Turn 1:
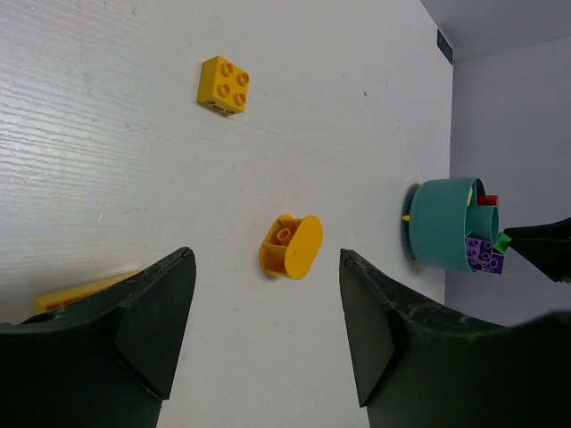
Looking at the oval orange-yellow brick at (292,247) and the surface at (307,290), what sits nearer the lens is the oval orange-yellow brick at (292,247).
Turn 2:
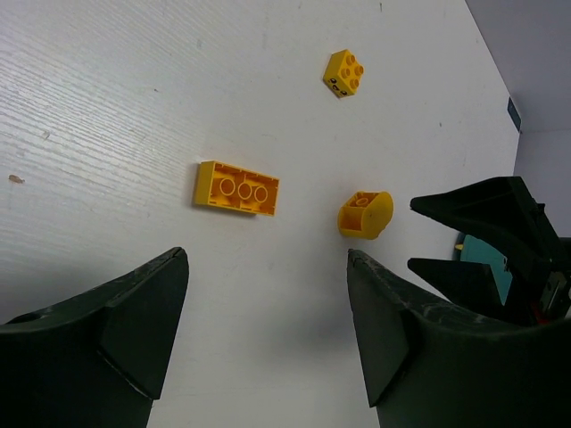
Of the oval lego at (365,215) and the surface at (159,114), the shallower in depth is the surface at (159,114).
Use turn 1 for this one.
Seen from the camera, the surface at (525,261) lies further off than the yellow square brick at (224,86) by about four hundred forty-four millimetres.
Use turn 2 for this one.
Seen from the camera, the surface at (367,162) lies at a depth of four hundred eight millimetres.
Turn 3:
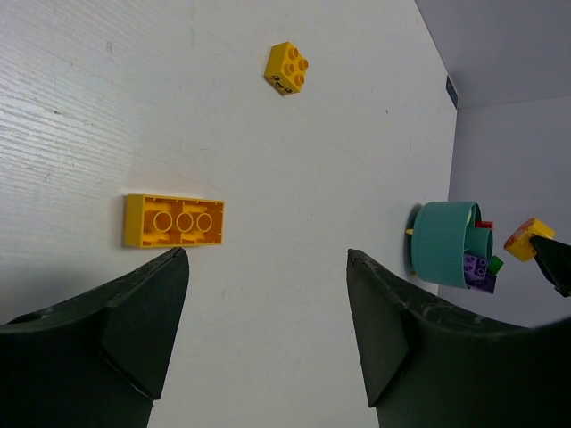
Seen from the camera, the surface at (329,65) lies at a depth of three hundred eighty-nine millimetres.
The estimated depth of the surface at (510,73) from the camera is seven hundred twenty-one millimetres.
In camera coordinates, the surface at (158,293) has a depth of one hundred fourteen millimetres.
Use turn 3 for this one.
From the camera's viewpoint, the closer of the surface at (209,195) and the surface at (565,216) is the surface at (209,195).
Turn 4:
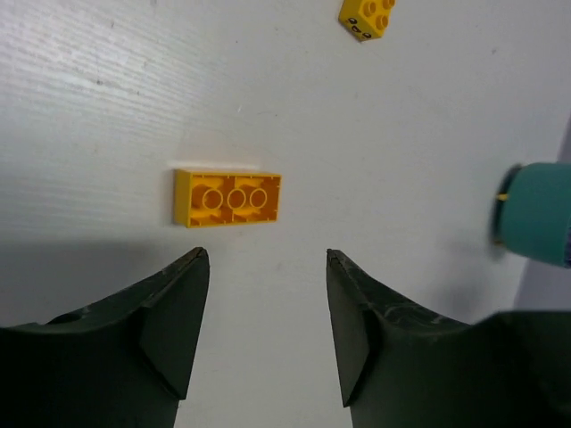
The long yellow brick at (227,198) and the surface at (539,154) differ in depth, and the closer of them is the long yellow brick at (227,198).
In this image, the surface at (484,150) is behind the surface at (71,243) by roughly two hundred seventy-eight millimetres.
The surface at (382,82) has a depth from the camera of three hundred two millimetres.
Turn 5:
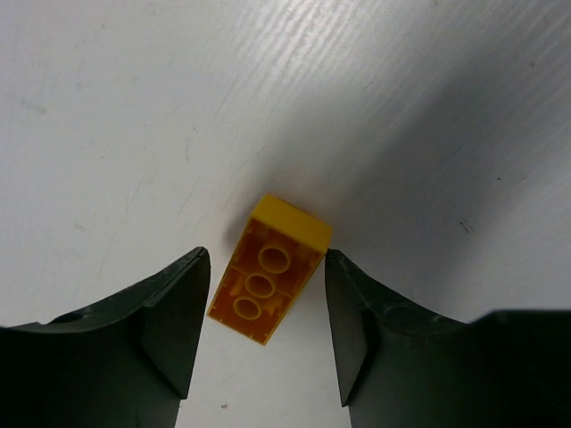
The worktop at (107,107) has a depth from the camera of one hundred fifty-one millimetres.
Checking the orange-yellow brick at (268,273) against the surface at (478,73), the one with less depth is the surface at (478,73).
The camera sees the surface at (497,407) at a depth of thirty-eight millimetres.
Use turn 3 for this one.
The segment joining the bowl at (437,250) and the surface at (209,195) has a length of four hundred twenty-six millimetres.
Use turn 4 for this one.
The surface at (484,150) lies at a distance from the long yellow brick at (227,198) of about three hundred ninety-eight millimetres.
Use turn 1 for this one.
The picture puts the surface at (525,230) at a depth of five hundred thirty-three millimetres.
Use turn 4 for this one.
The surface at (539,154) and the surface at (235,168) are six hundred six millimetres apart.
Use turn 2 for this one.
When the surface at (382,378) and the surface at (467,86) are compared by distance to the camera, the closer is the surface at (382,378).
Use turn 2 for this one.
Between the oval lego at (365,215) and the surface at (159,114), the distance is two hundred nineteen millimetres.
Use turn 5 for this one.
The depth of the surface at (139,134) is one hundred fifty-three millimetres.
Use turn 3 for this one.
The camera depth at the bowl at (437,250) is five hundred fifty-seven millimetres.
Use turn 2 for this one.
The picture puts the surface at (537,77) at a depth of six hundred seventy-nine millimetres.
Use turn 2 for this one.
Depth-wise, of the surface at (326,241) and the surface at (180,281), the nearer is the surface at (180,281).
